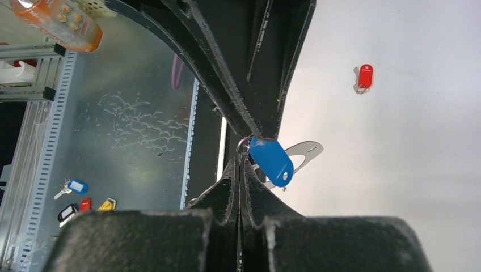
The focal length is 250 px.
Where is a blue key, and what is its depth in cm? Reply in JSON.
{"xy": [269, 156], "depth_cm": 16.6}
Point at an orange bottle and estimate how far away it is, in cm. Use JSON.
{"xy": [55, 16], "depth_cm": 48.8}
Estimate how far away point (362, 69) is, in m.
0.449
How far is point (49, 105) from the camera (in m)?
0.597
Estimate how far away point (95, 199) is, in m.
0.518
